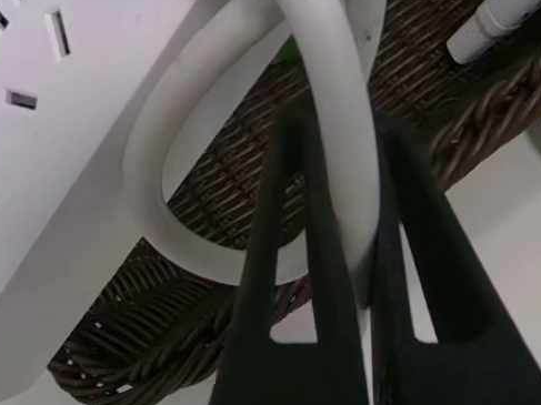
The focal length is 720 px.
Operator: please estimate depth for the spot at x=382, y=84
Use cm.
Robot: 33.2 centimetres
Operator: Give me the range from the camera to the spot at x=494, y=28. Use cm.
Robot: 28.0 centimetres
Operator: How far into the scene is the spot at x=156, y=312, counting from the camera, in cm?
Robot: 31.0 centimetres
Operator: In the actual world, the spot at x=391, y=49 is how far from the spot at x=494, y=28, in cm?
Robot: 6.1 centimetres
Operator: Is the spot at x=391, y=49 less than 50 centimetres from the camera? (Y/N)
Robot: Y
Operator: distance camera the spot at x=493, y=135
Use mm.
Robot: 225 millimetres
